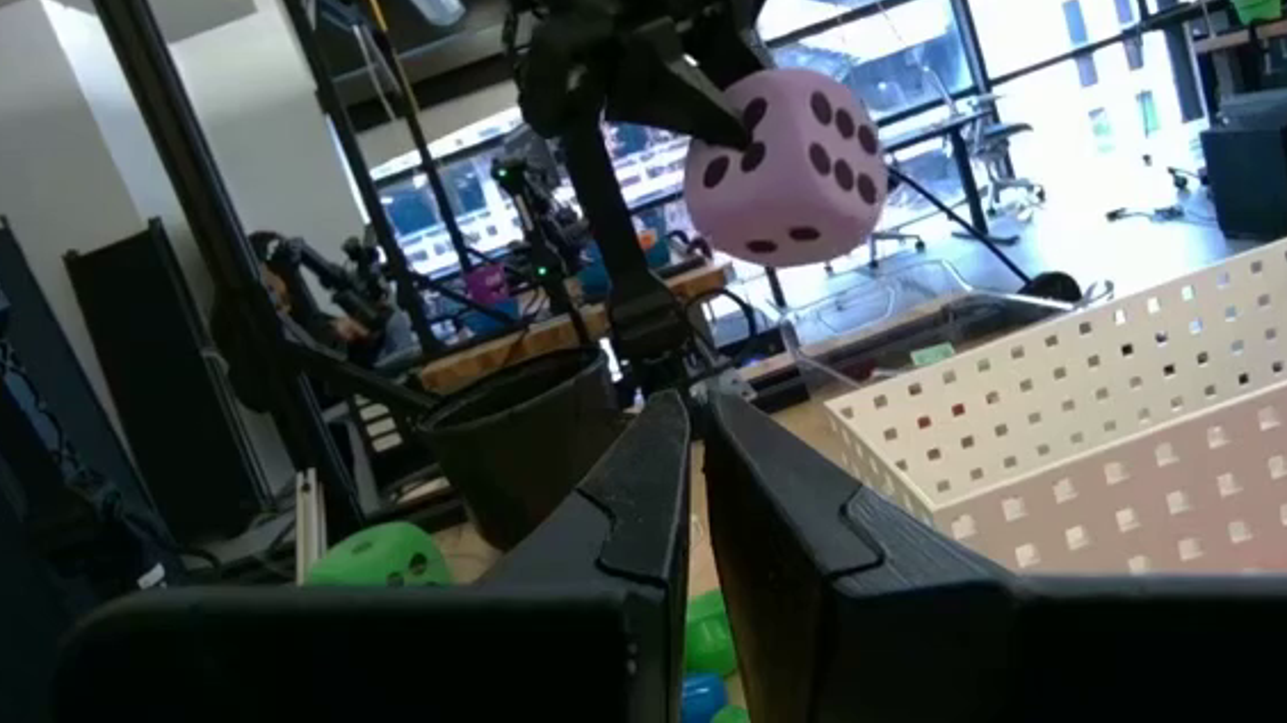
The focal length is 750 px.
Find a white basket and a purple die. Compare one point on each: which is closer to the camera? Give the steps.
White basket: at (1139, 439), depth ≈ 27.2 cm
Purple die: at (786, 199), depth ≈ 35.6 cm
Depths: 27.2 < 35.6
Closer: white basket
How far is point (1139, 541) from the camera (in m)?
0.279
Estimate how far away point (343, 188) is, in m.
3.483
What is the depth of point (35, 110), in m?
3.007
